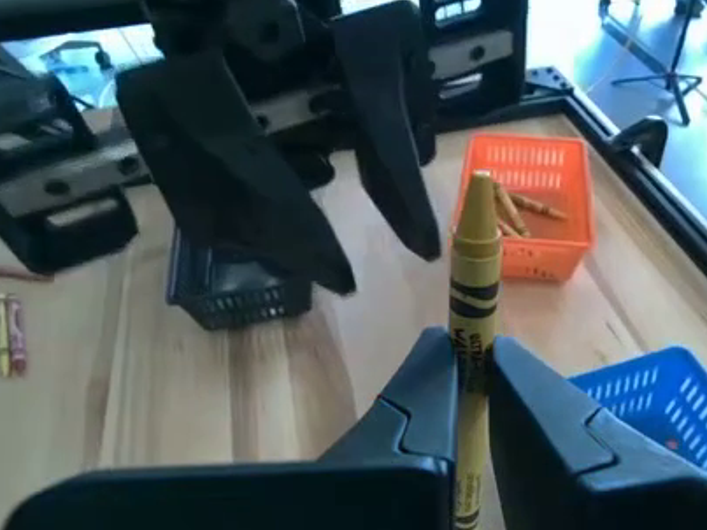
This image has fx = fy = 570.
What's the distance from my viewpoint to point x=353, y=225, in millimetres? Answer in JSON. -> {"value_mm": 557}
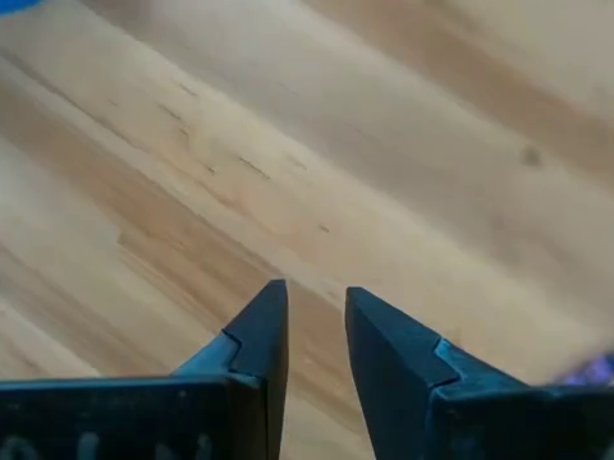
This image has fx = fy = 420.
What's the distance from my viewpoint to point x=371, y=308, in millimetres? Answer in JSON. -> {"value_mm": 91}
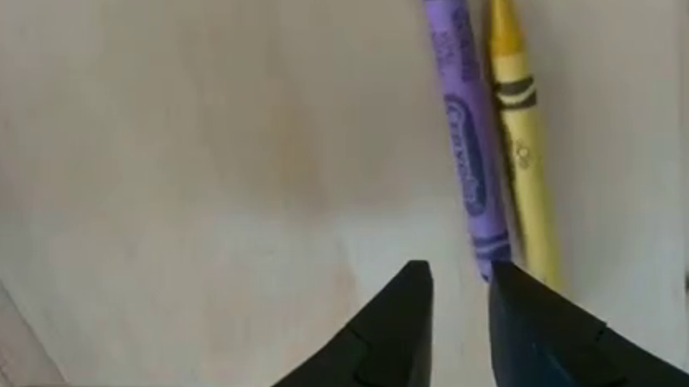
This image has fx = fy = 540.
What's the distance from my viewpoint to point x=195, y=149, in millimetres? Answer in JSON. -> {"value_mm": 117}
